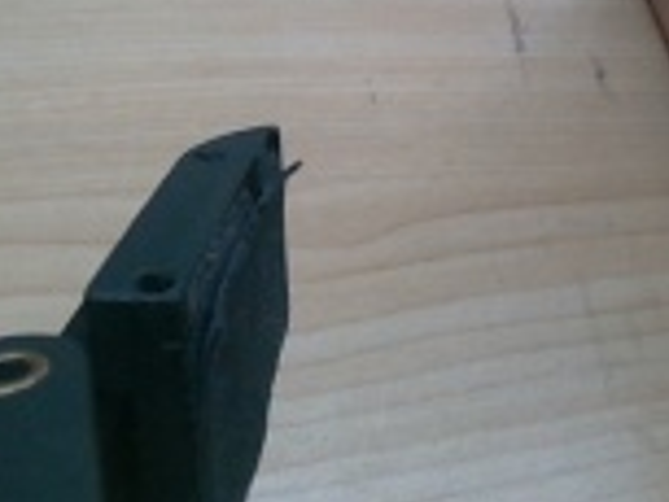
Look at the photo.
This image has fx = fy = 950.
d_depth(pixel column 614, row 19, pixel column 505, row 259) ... 5 cm
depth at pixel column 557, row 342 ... 21 cm
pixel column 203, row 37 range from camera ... 26 cm
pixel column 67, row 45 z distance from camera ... 25 cm
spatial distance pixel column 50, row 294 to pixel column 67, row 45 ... 8 cm
